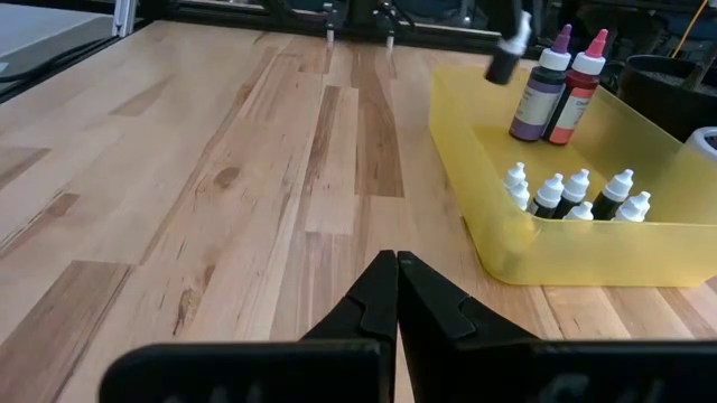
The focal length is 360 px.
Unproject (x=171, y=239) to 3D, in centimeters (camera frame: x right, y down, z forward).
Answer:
(-13.2, 2.5, 25.1)

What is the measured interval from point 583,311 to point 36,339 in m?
0.321

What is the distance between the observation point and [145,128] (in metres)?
0.360

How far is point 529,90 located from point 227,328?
1.201ft

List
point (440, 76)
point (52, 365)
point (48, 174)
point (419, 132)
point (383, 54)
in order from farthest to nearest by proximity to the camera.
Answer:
1. point (383, 54)
2. point (419, 132)
3. point (440, 76)
4. point (48, 174)
5. point (52, 365)

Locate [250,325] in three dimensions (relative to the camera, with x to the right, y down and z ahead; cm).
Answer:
(-6.4, 7.0, 20.7)

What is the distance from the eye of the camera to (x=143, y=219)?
263 millimetres

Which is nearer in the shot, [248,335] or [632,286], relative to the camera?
[248,335]

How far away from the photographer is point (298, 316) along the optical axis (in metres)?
0.215

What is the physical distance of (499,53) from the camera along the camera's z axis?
0.255 metres

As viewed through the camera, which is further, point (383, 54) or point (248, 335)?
point (383, 54)

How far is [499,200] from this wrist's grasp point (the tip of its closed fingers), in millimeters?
147

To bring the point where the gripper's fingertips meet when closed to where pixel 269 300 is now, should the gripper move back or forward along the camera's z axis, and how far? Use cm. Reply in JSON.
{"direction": "forward", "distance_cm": 11.2}

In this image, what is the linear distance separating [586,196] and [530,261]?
15.8 centimetres

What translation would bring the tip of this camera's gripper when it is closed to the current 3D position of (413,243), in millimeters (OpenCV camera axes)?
(29, 12, 163)

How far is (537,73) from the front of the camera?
37.2cm

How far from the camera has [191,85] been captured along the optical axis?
1.468 ft

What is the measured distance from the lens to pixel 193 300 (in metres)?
0.216

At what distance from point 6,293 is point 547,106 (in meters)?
0.470

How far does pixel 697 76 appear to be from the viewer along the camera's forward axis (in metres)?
0.360

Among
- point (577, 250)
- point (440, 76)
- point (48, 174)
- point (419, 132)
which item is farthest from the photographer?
point (419, 132)

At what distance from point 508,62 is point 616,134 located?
19.0 centimetres

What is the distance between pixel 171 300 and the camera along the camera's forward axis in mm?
214

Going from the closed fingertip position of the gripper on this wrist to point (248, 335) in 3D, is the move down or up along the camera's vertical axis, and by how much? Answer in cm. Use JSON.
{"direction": "down", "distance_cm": 5.6}

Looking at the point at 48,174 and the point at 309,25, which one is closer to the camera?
the point at 48,174

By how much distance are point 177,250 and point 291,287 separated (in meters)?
0.084

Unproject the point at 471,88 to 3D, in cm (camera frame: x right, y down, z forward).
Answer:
(12.3, -12.8, 40.4)
